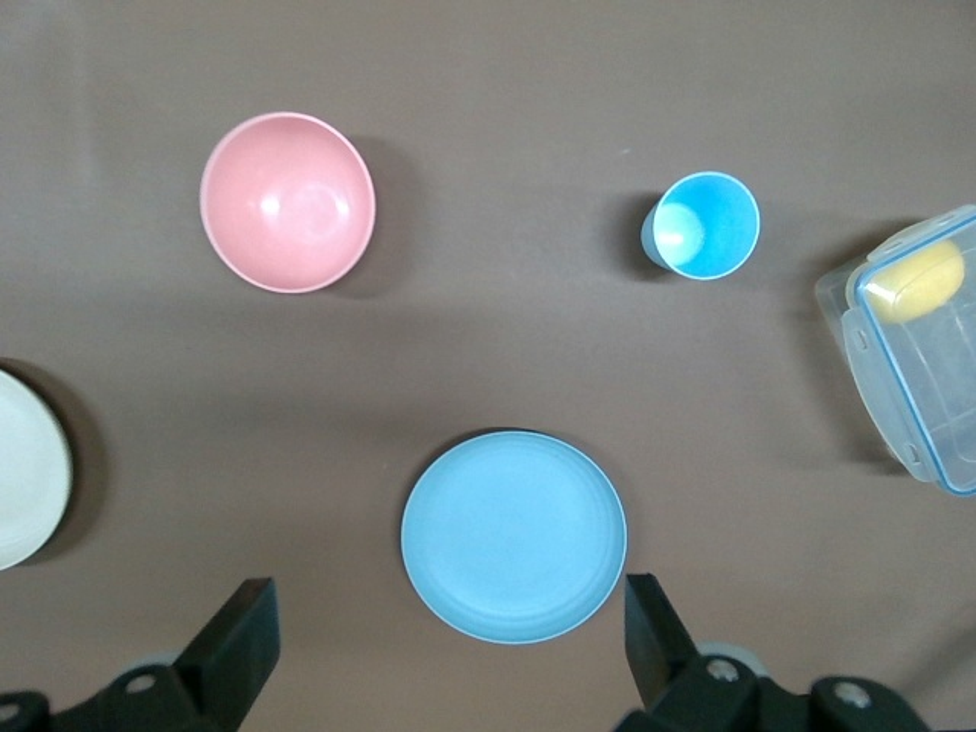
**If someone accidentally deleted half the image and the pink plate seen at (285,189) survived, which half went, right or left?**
Right.

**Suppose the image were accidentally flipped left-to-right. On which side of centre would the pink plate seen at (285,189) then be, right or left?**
Right.

